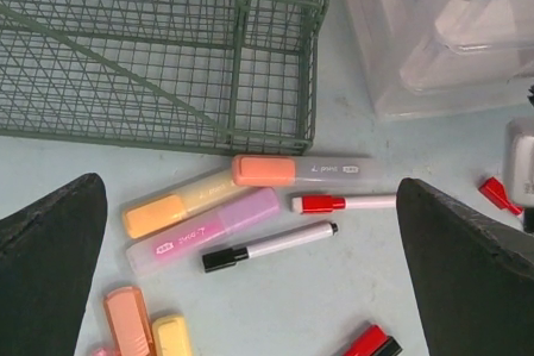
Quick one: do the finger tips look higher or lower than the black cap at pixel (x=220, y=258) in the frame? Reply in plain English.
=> The finger tips are higher in the frame.
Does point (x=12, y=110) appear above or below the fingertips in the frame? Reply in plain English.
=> In the frame, point (x=12, y=110) is above the fingertips.
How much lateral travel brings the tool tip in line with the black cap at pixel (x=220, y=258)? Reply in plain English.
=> Measured sideways from the fingers, the position of the black cap at pixel (x=220, y=258) is 2.2 cm to the left.
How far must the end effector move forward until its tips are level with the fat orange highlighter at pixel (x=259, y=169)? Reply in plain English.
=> In the pointing direction, the distance still to close between the jaws and the fat orange highlighter at pixel (x=259, y=169) is 13.5 cm.
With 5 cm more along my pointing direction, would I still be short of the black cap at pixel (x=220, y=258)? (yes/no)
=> yes
